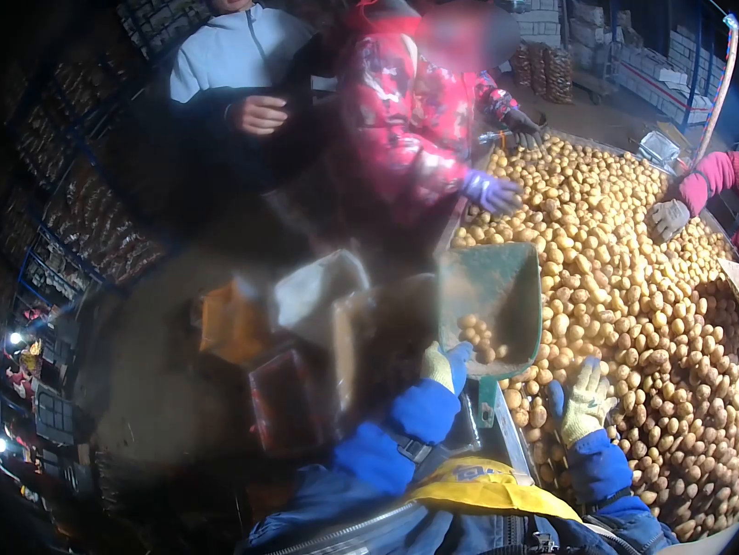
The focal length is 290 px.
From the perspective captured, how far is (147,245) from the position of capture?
2.26 metres

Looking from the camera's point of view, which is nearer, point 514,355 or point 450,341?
point 514,355

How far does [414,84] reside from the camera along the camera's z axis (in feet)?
1.81

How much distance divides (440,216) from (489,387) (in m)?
0.68

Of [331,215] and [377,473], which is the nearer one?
[377,473]

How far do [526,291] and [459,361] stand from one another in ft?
0.56

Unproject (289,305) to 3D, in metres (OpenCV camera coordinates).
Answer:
(-0.251, 0.088, 0.869)

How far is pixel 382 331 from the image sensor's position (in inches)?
27.77

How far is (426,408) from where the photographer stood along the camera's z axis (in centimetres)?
37.7

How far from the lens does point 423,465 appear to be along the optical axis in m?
0.36

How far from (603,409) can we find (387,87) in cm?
76.5

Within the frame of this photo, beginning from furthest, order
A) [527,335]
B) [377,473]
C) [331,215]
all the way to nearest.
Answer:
[331,215]
[527,335]
[377,473]

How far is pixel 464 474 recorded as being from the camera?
319mm

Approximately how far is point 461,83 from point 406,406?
743 mm

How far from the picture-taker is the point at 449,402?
39.8cm

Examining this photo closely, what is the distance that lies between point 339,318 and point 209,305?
0.74 meters

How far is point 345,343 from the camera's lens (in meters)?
0.66

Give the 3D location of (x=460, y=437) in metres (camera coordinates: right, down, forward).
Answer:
(0.164, 0.295, 0.444)

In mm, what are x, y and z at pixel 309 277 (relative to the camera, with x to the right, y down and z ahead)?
(-195, 0, 913)

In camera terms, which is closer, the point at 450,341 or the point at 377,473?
the point at 377,473

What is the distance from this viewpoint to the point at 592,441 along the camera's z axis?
283 millimetres

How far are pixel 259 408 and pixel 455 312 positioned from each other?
0.63 m

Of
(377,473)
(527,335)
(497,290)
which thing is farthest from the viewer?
(497,290)
